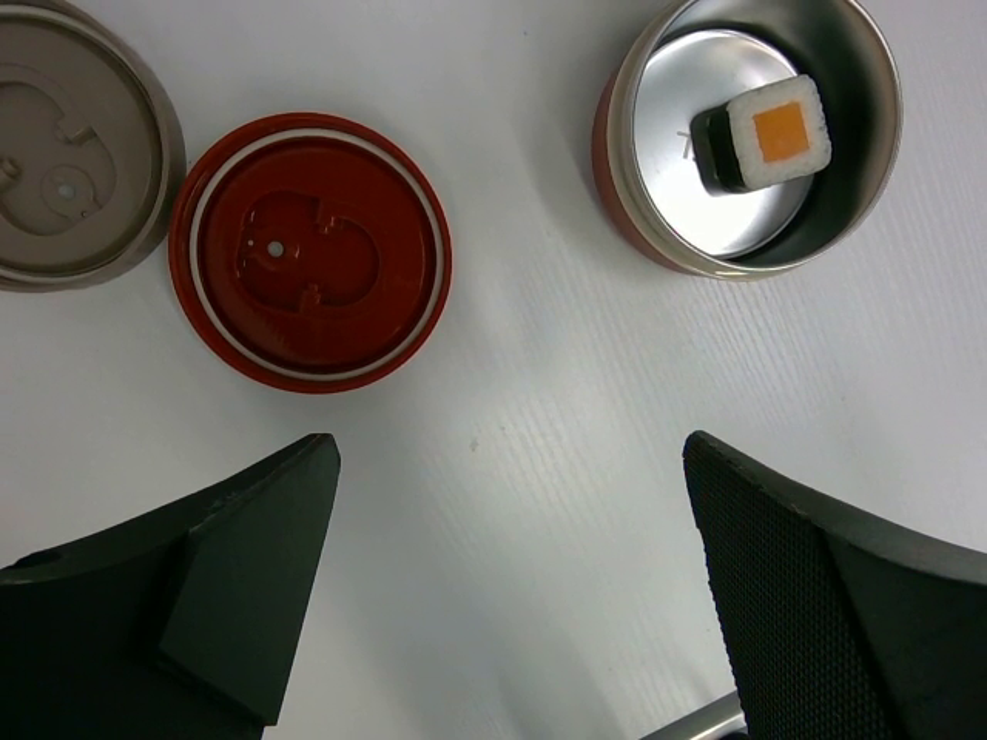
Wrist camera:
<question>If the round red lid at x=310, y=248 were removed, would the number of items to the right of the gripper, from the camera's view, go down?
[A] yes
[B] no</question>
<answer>B</answer>
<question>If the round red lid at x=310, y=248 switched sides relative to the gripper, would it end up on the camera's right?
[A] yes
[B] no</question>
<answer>A</answer>
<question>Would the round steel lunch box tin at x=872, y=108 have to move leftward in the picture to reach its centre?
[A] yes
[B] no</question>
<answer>A</answer>
